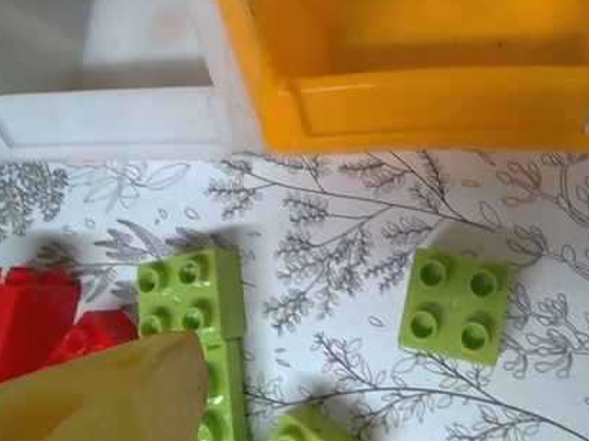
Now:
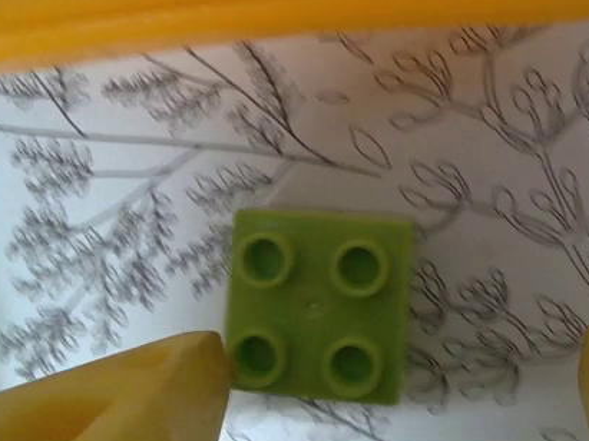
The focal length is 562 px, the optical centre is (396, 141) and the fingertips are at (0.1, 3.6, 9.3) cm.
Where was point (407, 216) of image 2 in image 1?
[510, 259]
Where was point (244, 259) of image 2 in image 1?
[420, 273]
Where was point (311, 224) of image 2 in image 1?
[458, 259]
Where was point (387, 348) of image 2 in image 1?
[493, 332]
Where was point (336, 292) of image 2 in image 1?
[468, 297]
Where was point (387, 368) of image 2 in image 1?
[492, 343]
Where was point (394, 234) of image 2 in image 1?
[502, 269]
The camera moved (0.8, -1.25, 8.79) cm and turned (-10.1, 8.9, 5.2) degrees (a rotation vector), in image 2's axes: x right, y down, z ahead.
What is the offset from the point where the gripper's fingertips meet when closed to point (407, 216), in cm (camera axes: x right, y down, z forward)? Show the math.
Match in image 1: (510, 259)
Lens distortion: small
Corrected for the turn = (510, 259) rotated by (10.1, -8.9, -5.2) degrees = (425, 150)
Shift in y = 150 - 216 = -66 px
Pixels from centre = 150 - 141 = 9 px
Depth = (focal length * move down - pixels from centre * move ahead) / shift = (562 * (-1.25) - 9 * 8.79) / (-66) = (-702.5 - 79.11) / (-66) = -781.61 / (-66) = 11.8 cm
Right of the camera = (x - centre x) * depth / focal length = (407 - 396) * 11.8 / 562 = 0.2 cm
Down from the camera = (y - centre y) * depth / focal length = (216 - 141) * 11.8 / 562 = 1.6 cm
Offset = (right, down, depth) - fingertips = (0.2, 1.6, 11.8) - (0.1, 3.6, 9.3) = (0.1, -2.0, 2.5) cm
Between the fingers? no
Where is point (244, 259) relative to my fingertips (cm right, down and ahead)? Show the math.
Match in image 1: (420, 273)
Lens distortion: small
Corrected for the turn = (420, 273) rotated by (10.1, -8.9, -5.2) degrees = (340, 173)
Shift in x = 340 - 244 = 96 px
Pixels from centre = 340 - 396 = -56 px
Depth = (focal length * move right - pixels from centre * move ahead) / shift = (562 * 0.8 - (-56) * 8.79) / 96 = (449.6 - (-492.24)) / 96 = 941.84 / 96 = 9.8 cm
Right of the camera = (x - centre x) * depth / focal length = (244 - 396) * 9.8 / 562 = -2.7 cm
Down from the camera = (y - centre y) * depth / focal length = (259 - 141) * 9.8 / 562 = 2.1 cm
Offset = (right, down, depth) - fingertips = (-2.7, 2.1, 9.8) - (0.1, 3.6, 9.3) = (-2.8, -1.5, 0.5) cm
Between the fingers? maybe
